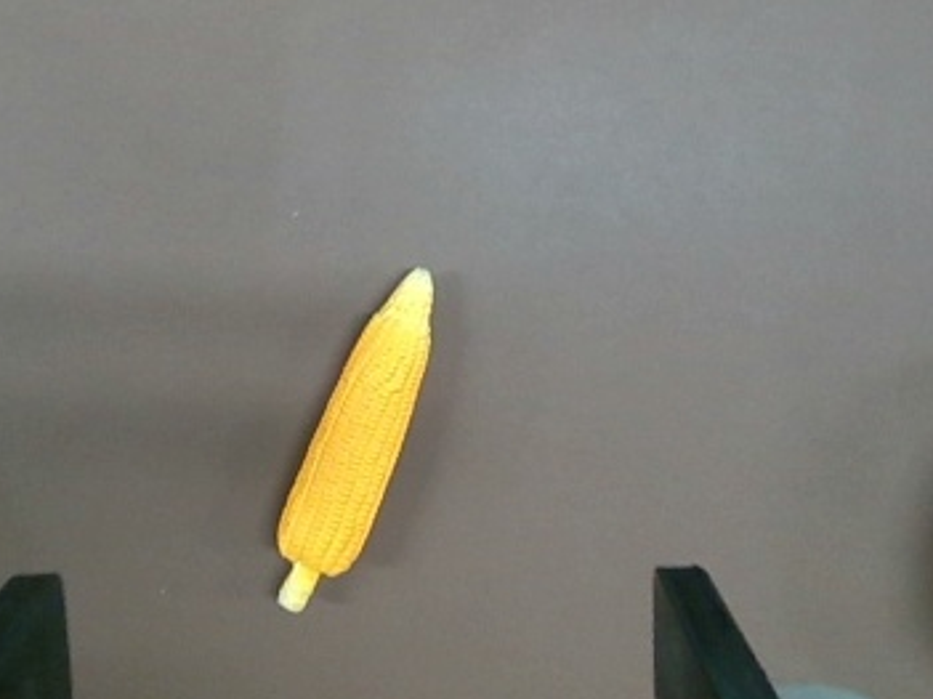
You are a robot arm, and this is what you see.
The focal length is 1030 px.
### How wide should I open the fingers to get around the corn at (333, 500)? Use millimetres. Digits only.
47

### Sanity check: how long is the corn at (333, 500) really? Use millimetres. Digits only.
213

### How far does the camera sit from the corn at (333, 500)? Use millimetres. Digits only.
577

